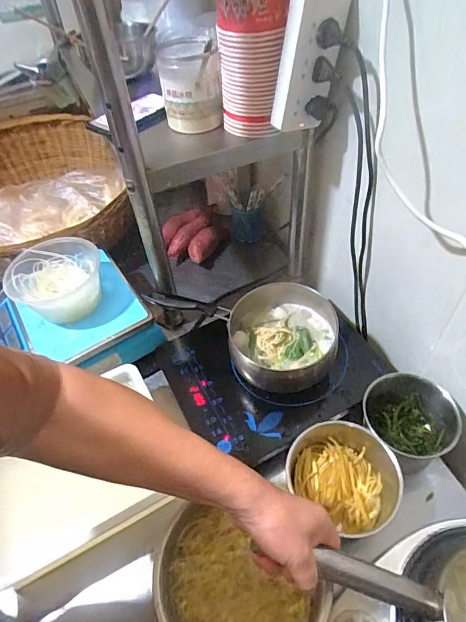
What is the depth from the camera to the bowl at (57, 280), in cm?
75.4
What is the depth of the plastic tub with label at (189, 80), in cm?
66.2
